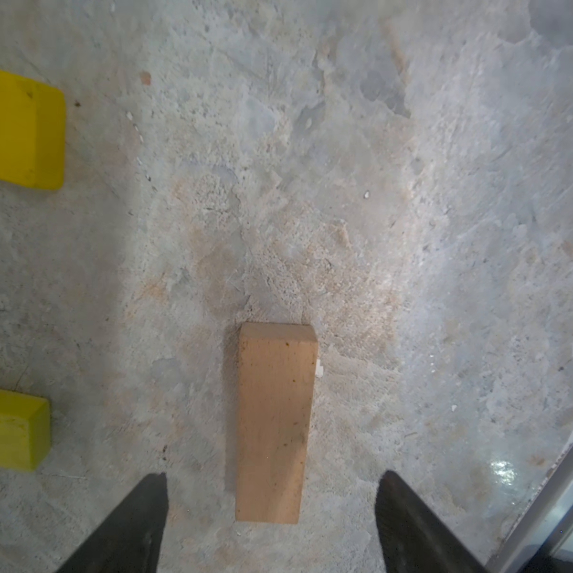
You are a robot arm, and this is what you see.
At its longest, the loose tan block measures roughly 8.7 cm.
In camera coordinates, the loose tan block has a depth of 12.7 cm.
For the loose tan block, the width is 2.9 cm.
